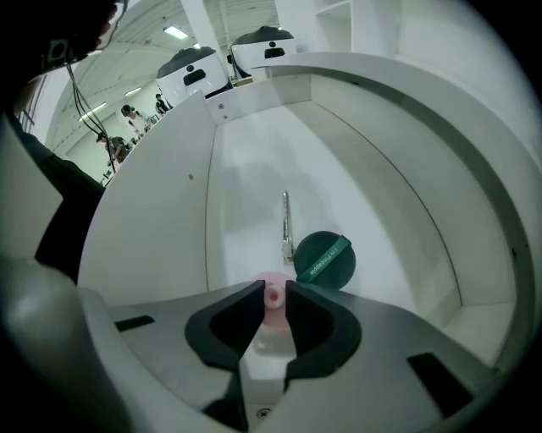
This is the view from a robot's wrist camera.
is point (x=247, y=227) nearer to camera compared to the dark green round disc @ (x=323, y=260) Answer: No
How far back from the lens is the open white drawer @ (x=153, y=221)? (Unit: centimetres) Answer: 8.4 centimetres
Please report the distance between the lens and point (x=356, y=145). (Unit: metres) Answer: 0.174 metres
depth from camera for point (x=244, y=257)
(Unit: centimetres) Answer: 13.2 centimetres
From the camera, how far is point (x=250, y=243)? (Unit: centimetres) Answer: 13.8 centimetres
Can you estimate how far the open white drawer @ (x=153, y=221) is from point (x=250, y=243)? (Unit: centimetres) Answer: 9.6 centimetres
